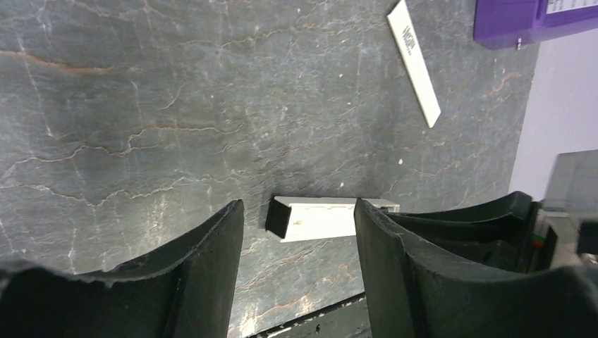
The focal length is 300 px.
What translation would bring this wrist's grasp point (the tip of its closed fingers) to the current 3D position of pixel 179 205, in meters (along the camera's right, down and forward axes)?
(-0.074, 0.003, 0.036)

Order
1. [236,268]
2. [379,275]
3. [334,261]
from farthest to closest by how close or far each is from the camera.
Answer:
[334,261]
[236,268]
[379,275]

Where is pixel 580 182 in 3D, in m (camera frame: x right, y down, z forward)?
(0.130, 0.006, 0.141)

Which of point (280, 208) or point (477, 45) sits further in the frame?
point (477, 45)

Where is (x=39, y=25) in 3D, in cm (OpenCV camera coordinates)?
(-11.4, -6.2, 13.0)

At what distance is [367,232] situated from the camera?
12.0cm

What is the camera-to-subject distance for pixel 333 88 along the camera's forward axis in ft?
0.832

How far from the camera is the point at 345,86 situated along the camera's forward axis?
0.859 feet

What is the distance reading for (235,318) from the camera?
0.751ft

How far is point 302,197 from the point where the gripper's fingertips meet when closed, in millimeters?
104

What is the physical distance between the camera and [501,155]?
1.918ft

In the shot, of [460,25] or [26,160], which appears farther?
[460,25]

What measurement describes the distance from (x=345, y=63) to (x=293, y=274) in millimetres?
186

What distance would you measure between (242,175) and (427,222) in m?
0.154

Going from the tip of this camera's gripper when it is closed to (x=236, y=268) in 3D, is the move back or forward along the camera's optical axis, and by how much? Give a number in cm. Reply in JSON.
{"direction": "back", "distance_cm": 1.9}

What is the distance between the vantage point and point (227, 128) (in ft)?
0.646

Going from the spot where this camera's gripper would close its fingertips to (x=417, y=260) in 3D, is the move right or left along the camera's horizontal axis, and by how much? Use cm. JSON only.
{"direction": "right", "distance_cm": 3.1}

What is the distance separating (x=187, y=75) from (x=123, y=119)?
43 mm

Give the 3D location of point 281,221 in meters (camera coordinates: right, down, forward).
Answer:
(-0.016, 0.038, 0.219)

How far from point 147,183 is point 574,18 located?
0.487m

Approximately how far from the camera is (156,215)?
177 millimetres

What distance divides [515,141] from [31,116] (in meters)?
0.752

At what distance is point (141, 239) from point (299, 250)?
5.07 inches

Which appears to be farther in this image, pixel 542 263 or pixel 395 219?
pixel 395 219

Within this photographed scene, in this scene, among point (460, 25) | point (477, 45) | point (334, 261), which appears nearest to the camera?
point (334, 261)

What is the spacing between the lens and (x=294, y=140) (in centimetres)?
23.6

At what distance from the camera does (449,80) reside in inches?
15.27
